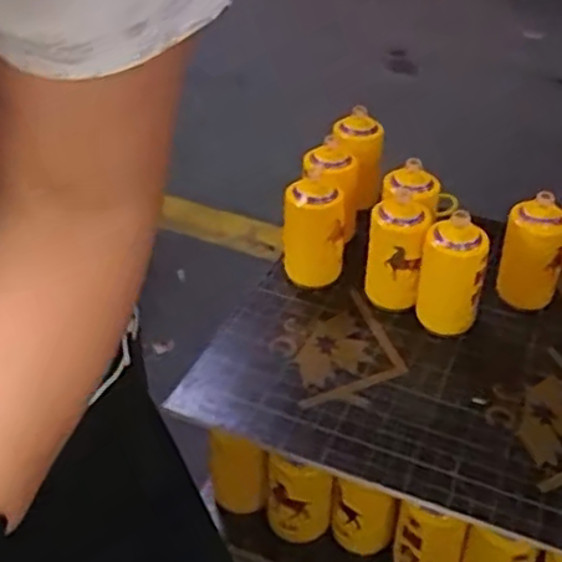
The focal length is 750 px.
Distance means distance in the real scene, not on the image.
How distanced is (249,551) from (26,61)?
0.92 meters

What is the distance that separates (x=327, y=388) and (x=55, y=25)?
833 millimetres

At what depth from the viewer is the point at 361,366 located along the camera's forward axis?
3.465 feet

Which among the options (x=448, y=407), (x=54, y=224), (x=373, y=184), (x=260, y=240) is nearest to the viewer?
(x=54, y=224)

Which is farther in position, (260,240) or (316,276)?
(260,240)

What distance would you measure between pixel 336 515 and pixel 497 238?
48.1 centimetres

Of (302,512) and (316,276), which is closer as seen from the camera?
(302,512)

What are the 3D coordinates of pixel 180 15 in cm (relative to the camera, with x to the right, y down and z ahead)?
(-3.4, -9.0, 25.0)

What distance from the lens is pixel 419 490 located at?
910 mm

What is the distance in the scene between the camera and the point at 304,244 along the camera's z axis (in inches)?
45.05

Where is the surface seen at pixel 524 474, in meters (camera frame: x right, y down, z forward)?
(0.298, 0.236, 0.919)

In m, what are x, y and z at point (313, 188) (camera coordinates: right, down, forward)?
(0.049, -0.136, 1.094)

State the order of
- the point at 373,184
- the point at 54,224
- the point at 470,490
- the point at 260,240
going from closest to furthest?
the point at 54,224 → the point at 470,490 → the point at 373,184 → the point at 260,240

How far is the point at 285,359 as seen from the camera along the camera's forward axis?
3.524 ft

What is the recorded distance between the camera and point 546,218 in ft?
3.42

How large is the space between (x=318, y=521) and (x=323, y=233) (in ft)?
1.31

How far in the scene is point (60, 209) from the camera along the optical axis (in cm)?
31.7

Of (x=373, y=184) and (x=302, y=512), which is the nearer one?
(x=302, y=512)

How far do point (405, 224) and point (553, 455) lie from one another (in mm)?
360

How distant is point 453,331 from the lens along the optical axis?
1.10 meters

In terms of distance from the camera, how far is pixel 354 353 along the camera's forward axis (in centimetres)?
107.6

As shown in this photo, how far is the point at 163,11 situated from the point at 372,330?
0.90m

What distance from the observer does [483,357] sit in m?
1.07
